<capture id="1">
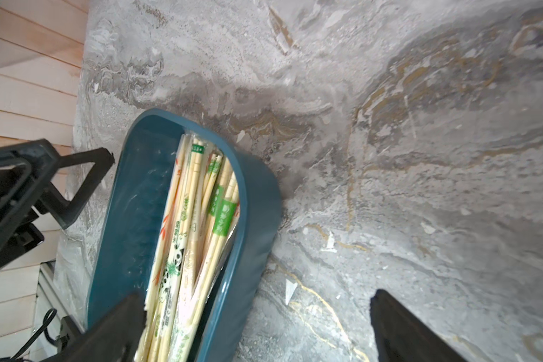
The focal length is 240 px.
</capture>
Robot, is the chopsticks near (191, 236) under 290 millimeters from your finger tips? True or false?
True
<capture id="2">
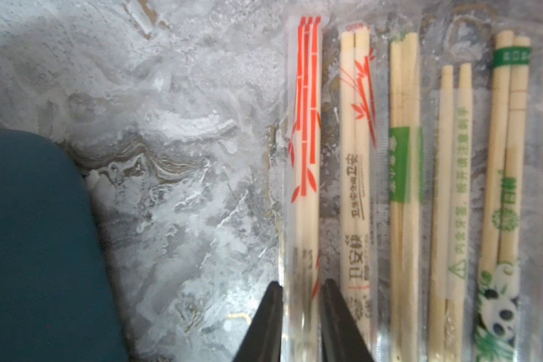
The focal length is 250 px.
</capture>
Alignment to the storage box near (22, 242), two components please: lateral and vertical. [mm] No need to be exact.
Left 112 millimeters, then up 15 millimeters
